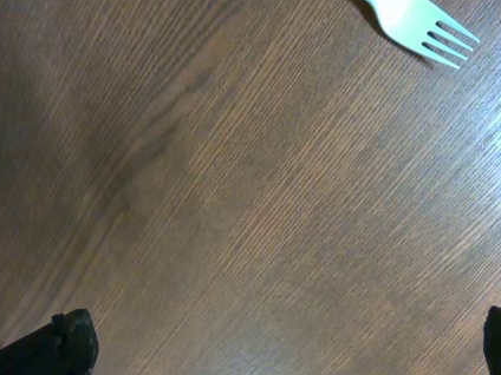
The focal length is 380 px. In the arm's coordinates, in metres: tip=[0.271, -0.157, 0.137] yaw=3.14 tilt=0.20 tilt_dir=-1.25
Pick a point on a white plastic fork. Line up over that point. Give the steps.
White plastic fork: at (410, 17)
Spot straight below the gripper: (296, 191)
Error right in the image ~ 0.060 m
Error up in the image ~ 0.099 m
Image right, in the arm's axes = (cos(yaw), sin(yaw)) = (cos(3.14), sin(3.14)) = (-1.000, 0.002)
Image up, in the arm's axes = (-sin(yaw), cos(yaw)) = (-0.002, -1.000)
Move = error right * image right + error up * image up = 0.060 * (-1.000, 0.002) + 0.099 * (-0.002, -1.000) = (-0.060, -0.099) m
Goal = tip + move = (0.271, -0.157) + (-0.060, -0.099) = (0.211, -0.256) m
Length of the move = sqrt((-0.060)**2 + (-0.099)**2) = 0.116 m
Lined up to begin with (within 0.02 m)? 0.116 >= 0.02, so no
